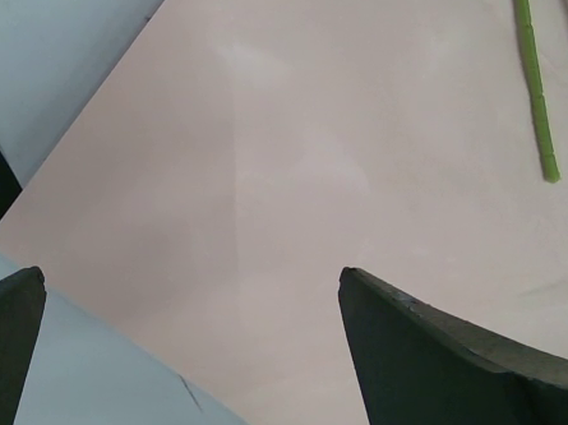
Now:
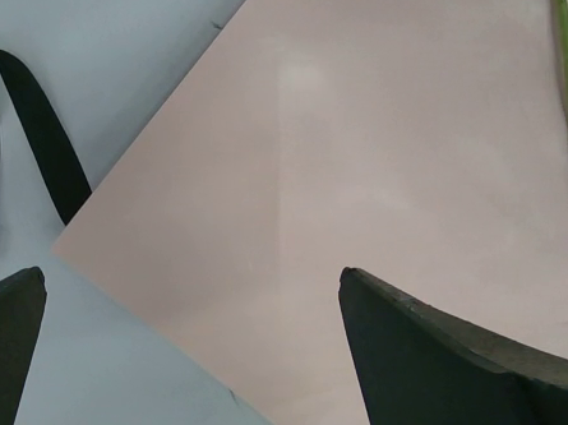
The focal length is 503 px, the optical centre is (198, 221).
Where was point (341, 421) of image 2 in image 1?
[307, 417]
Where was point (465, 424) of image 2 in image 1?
on the gripper
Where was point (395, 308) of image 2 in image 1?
on the gripper
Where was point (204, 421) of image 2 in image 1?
out of view
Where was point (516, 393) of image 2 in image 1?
on the gripper
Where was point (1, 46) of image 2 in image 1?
out of view
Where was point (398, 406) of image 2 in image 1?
on the gripper
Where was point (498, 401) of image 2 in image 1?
on the gripper
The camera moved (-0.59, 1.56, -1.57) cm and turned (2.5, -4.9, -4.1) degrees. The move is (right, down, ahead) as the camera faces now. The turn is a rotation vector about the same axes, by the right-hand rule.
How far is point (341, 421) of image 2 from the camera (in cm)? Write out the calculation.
Match in image 1: (307, 417)
Lens distortion: small
Corrected for the turn = (307, 417) rotated by (-2.5, 4.9, 4.1) degrees = (340, 457)
Disparity in y = 457 - 421 = 36 px
Pixels from centre = 457 - 221 = 236 px
Depth = (focal length * move down - pixels from centre * move ahead) / disparity = (503 * 1.56 - 236 * (-1.57)) / 36 = (784.68 - (-370.52)) / 36 = 1155.2 / 36 = 32.1 cm
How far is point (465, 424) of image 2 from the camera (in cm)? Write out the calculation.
Match in image 1: it moves with the camera, so can't triangulate
Depth by eye ≈ 8.0 cm
